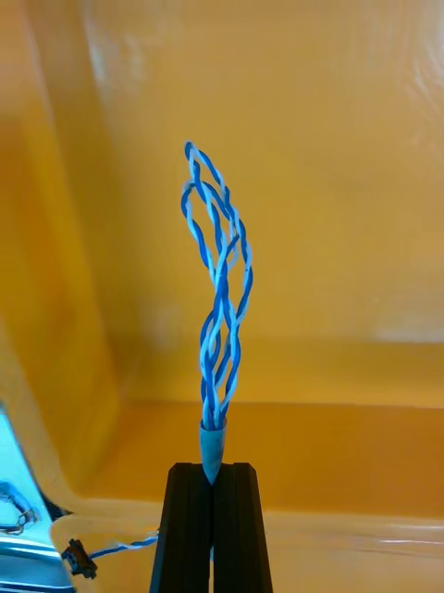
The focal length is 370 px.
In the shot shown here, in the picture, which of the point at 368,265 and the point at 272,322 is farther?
the point at 272,322

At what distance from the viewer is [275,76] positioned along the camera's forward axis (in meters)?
0.145

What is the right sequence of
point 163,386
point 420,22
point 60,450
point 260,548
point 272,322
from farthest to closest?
point 163,386, point 272,322, point 60,450, point 420,22, point 260,548

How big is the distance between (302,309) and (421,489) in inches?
4.10

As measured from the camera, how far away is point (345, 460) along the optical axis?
0.192m

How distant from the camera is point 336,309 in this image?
0.626ft

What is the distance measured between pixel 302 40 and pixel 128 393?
20.6 cm

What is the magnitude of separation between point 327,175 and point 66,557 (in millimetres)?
255

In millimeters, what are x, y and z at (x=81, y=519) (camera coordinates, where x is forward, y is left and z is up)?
(192, 70, -118)

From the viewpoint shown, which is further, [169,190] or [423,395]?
[423,395]

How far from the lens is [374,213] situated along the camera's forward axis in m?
0.166

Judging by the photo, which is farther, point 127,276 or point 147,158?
point 127,276

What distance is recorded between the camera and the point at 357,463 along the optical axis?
0.623ft

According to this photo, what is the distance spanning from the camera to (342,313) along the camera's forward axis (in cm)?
19.2

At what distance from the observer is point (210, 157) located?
162mm

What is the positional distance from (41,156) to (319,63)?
12.2cm

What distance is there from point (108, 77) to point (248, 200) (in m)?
0.078

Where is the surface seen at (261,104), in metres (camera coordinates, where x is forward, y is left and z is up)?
(0.150, -0.019, 0.079)

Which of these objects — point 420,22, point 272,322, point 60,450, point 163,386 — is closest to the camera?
point 420,22

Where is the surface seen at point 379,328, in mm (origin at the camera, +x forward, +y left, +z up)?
(194, -88, -17)

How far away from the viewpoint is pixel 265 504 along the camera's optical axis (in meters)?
0.175

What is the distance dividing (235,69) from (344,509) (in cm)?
20.1

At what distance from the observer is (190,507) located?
8.5 cm
